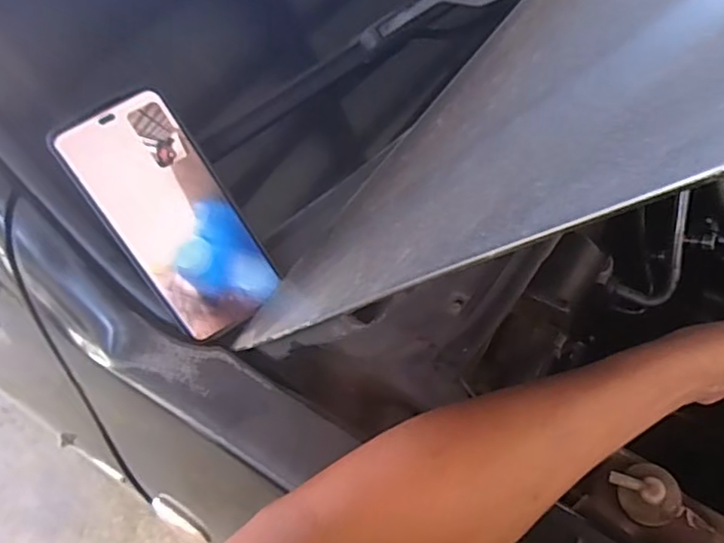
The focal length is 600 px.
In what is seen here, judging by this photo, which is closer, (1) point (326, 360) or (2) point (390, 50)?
(1) point (326, 360)

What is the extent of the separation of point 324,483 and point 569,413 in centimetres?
13.6

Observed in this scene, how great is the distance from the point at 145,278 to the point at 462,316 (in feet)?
0.733

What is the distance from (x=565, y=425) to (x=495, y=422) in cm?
4.0

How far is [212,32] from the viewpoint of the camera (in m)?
1.722

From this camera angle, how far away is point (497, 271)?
45.3cm

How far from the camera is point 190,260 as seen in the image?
442 mm

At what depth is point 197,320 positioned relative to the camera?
17.43 inches

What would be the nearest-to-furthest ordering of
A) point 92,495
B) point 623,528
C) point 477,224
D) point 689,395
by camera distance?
1. point 689,395
2. point 623,528
3. point 477,224
4. point 92,495

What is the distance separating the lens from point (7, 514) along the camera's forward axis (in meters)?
1.595

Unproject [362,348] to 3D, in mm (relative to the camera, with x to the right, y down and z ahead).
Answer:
(4, 60, 461)

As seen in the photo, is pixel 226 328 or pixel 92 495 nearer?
pixel 226 328

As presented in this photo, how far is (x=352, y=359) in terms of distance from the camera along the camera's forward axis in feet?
1.493

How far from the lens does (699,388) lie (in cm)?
34.4

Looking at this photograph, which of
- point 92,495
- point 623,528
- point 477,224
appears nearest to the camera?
point 623,528

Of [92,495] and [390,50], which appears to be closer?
[390,50]

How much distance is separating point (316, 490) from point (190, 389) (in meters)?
0.151

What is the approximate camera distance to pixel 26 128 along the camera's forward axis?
19.28 inches

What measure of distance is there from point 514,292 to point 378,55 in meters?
0.226

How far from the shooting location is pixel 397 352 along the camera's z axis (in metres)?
0.454

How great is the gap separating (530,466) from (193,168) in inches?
11.50

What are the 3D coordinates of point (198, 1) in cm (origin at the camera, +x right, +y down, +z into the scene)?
(-41.0, -70.6, 172.6)

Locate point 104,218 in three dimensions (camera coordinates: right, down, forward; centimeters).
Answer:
(-16.5, -3.3, 43.4)
